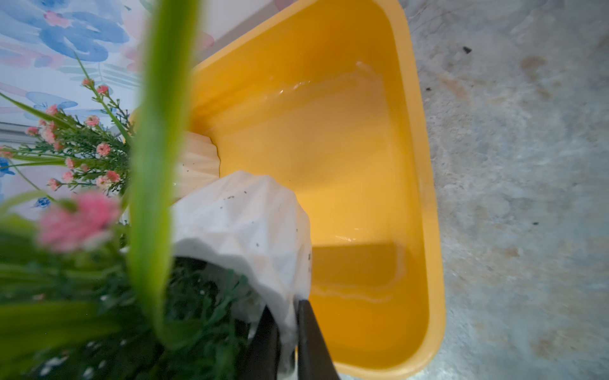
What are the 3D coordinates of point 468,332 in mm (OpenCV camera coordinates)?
(131, 98, 157)

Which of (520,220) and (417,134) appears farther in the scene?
(520,220)

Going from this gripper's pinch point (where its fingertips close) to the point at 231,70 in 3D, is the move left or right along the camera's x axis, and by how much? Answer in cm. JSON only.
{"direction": "left", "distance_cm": 5.6}

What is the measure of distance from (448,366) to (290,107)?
247 millimetres

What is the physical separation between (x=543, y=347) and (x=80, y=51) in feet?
1.60

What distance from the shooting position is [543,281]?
0.14m

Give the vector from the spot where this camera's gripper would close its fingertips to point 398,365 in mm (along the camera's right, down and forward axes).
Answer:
(58, 40, 22)

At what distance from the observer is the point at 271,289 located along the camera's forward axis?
75 millimetres

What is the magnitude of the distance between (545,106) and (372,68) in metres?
0.11

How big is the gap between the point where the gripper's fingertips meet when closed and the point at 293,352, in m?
0.03

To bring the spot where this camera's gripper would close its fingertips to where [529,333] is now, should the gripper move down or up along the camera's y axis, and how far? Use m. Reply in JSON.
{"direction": "down", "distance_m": 0.038}

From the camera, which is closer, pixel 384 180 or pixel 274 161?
pixel 384 180

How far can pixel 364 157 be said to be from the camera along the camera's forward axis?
0.19 meters

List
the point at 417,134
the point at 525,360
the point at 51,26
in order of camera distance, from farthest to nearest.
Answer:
the point at 51,26
the point at 525,360
the point at 417,134

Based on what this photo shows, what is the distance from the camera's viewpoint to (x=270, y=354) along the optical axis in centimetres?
6.1

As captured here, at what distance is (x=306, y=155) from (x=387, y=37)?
0.11 metres

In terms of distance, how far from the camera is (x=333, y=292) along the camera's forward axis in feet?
0.66

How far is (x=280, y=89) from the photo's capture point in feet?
0.73

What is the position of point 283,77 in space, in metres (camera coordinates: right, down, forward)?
(-0.008, -0.103, 0.209)

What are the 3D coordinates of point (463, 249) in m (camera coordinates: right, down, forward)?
(0.128, 0.041, 0.157)

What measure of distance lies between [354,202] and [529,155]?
0.12 meters

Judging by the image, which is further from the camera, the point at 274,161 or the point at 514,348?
the point at 274,161

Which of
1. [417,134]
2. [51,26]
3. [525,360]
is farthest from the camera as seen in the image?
[51,26]

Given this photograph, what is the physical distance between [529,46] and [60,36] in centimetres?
41.5

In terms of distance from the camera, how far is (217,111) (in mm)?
258

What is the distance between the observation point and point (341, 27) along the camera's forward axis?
0.16m

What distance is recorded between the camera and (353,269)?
0.19 m
